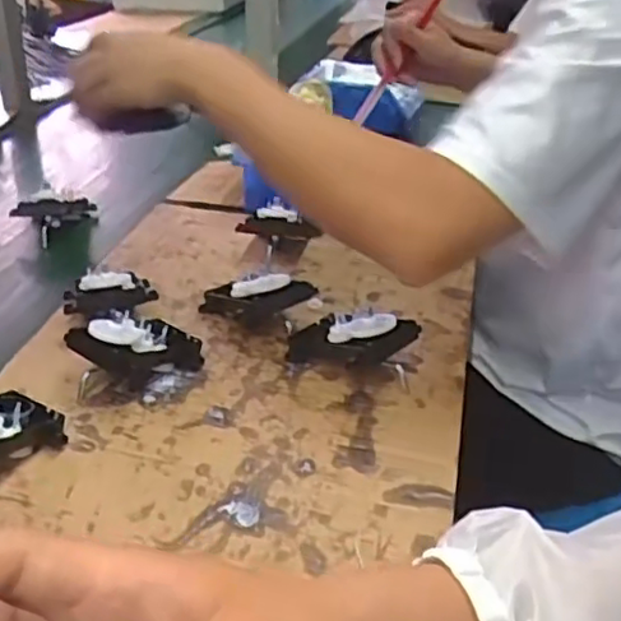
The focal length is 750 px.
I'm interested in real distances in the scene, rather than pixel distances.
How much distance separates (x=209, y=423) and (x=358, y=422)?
4.59 inches

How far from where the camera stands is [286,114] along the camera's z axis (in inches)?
22.23

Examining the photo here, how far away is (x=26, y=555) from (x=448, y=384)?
0.46 meters

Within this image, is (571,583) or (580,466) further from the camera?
(580,466)

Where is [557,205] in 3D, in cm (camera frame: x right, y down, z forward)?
(18.0, -7.7, 55.2)

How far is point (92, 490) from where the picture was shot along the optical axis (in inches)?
20.42

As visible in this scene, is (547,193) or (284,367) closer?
(547,193)

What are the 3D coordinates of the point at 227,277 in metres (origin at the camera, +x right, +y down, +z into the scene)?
(-0.088, -0.035, 0.787)

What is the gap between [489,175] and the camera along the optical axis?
53.3cm

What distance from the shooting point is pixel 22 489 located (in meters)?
0.52

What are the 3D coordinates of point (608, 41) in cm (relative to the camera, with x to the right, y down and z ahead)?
(21.8, -19.7, 54.9)

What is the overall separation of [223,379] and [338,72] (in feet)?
2.62

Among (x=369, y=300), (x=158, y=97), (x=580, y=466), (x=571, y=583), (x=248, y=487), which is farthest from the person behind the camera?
(x=580, y=466)

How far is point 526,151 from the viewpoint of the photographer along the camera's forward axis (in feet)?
1.75

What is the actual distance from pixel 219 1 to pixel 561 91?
2188mm

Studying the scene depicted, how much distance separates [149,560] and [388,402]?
0.38m

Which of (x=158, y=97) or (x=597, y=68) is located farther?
(x=158, y=97)

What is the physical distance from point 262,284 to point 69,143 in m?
0.85

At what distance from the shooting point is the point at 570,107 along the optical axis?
53.9 cm

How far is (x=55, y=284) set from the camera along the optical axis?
836 mm

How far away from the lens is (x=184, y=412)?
1.945 ft

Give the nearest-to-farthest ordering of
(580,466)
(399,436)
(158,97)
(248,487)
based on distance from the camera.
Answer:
(248,487) < (399,436) < (158,97) < (580,466)

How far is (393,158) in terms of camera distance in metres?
0.55
